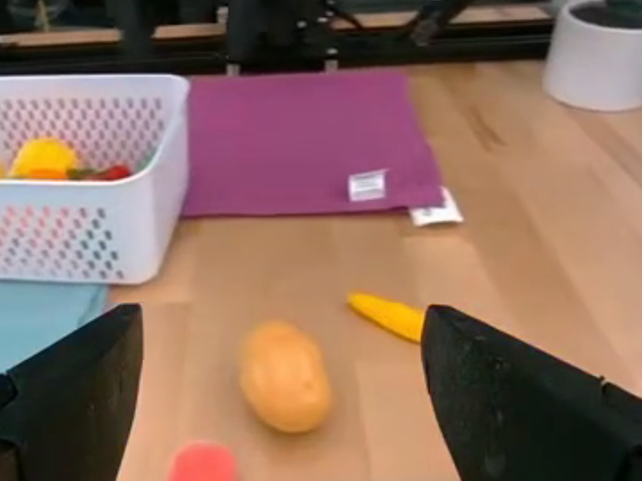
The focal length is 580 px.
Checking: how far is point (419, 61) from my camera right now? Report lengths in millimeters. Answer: 646 mm
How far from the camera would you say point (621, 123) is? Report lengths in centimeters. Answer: 54.6 cm
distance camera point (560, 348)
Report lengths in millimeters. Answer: 336 mm
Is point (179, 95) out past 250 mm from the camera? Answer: yes
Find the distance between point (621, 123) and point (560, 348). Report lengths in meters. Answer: 0.296 m
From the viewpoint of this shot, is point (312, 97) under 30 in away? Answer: yes
